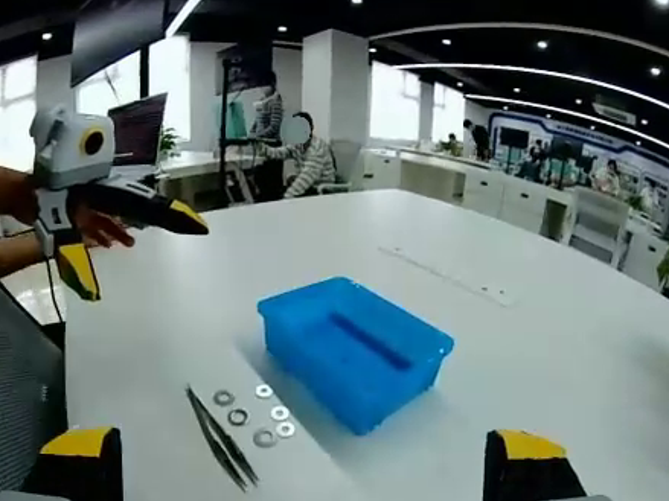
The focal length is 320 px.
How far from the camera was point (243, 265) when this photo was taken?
531 millimetres

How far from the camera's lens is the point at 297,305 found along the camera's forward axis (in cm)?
35.4

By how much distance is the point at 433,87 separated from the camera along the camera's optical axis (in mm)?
5580

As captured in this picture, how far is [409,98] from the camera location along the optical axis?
5.39m

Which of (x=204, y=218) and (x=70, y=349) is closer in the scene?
(x=70, y=349)

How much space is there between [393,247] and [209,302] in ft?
1.28

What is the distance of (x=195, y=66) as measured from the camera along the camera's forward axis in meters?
3.59

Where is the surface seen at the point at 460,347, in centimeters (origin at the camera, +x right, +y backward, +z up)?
(15.4, -35.3, -11.2)

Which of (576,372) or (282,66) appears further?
(282,66)

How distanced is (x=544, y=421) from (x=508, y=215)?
8.157ft

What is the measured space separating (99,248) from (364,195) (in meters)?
0.87

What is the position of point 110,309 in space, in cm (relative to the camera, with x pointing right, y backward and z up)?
(-31.4, -36.8, -7.6)

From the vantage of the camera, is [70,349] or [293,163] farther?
[293,163]

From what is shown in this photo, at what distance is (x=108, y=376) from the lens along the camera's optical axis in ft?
0.83

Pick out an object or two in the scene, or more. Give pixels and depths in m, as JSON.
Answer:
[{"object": "washers", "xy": [236, 418], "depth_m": 0.237}]

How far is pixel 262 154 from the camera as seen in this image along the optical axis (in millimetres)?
2271

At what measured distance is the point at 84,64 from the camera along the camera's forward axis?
71.2cm

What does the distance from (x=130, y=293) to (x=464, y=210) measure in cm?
103.2
